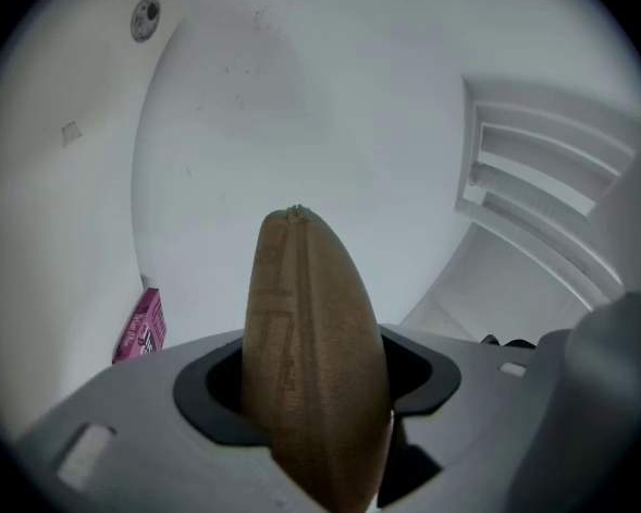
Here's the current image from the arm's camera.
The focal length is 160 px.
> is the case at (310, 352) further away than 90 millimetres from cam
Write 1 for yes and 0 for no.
0
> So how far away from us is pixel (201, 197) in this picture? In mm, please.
301 millimetres
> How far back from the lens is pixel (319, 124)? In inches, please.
12.4 inches
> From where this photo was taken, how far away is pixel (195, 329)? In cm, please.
49.8 centimetres
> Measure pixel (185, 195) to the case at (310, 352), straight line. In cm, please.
39.7 centimetres
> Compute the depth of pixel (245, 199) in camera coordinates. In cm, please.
35.2 centimetres
